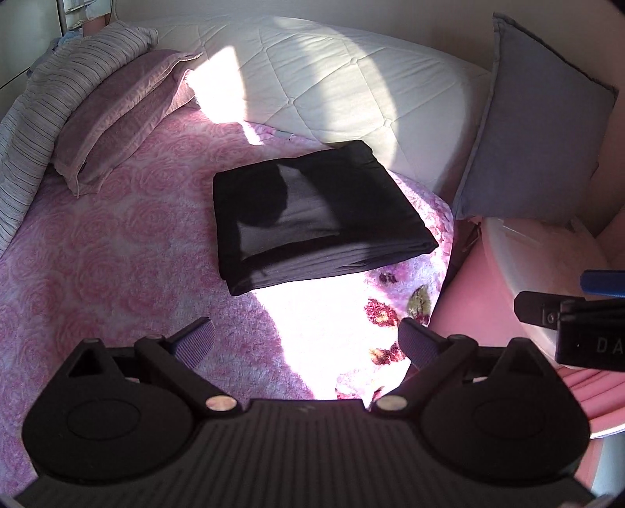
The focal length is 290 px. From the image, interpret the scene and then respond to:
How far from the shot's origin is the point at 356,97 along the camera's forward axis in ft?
1.745

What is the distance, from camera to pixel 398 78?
1.589 feet

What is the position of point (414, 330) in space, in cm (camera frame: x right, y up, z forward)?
(4.7, -3.6, 12.0)

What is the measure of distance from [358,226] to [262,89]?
1.377 feet

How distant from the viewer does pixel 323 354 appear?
366 mm

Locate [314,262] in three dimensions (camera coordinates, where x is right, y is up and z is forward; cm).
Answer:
(0.9, -1.9, 41.1)

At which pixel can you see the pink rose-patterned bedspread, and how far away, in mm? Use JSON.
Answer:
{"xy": [128, 242], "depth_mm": 470}

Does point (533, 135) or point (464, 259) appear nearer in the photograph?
point (533, 135)

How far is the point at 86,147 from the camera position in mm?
482

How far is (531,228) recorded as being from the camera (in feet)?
1.682

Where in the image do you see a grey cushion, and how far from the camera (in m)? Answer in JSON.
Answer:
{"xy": [534, 132], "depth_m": 0.385}

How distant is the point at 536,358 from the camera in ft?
0.215

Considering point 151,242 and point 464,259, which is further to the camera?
point 464,259

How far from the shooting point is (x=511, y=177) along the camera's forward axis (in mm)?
447

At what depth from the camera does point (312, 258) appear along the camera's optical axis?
0.408m

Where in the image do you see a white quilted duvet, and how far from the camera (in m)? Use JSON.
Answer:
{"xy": [332, 90], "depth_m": 0.545}

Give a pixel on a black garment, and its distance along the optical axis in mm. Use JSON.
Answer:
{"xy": [312, 218], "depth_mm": 463}

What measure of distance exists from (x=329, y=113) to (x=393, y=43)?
218mm

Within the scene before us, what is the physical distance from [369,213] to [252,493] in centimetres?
46.7

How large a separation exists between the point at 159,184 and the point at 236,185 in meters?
0.216
